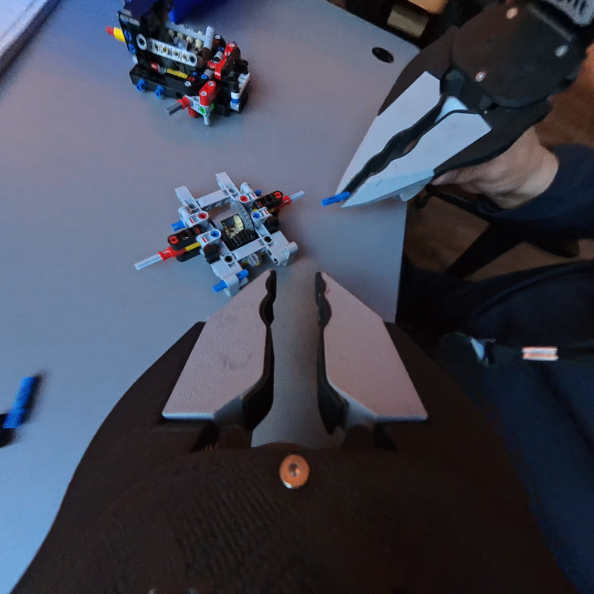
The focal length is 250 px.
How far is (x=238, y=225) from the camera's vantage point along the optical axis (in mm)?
182

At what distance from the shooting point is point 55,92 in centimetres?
20.3

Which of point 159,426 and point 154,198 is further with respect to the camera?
point 154,198

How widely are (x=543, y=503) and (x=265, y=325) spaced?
201mm

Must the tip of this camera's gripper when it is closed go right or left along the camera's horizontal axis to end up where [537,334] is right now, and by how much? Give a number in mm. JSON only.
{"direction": "right", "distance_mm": 182}

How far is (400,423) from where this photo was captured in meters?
0.063

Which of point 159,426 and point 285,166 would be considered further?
point 285,166

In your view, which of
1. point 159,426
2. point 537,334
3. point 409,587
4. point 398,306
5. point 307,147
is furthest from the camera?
point 398,306

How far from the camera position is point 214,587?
37 millimetres

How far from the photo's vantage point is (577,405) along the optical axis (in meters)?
0.152

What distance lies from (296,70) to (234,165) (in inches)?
7.01

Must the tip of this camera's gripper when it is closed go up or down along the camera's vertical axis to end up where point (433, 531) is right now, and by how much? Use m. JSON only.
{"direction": "down", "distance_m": 0.055}

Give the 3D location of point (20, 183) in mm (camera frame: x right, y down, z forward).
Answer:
(-189, -78, 170)

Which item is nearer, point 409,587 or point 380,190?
point 409,587

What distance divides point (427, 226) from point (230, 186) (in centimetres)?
130.8

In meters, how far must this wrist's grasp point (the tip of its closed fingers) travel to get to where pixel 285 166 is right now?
0.136

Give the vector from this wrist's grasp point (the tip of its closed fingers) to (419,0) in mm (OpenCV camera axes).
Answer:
(174, -406, 202)

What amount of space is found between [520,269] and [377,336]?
157.9 cm

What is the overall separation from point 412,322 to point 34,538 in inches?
12.50

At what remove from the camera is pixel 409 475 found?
0.049m

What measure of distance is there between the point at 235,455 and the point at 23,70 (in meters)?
0.339

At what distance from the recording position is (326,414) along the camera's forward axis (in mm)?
76

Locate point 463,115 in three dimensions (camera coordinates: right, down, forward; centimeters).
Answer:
(11.0, -12.0, 16.4)

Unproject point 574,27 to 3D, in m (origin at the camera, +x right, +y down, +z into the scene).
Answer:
(0.162, -0.158, 0.146)

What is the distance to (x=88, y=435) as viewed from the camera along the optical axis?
132mm

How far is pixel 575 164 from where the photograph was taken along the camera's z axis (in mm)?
238

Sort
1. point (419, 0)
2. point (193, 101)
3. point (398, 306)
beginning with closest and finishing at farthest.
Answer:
point (193, 101), point (398, 306), point (419, 0)
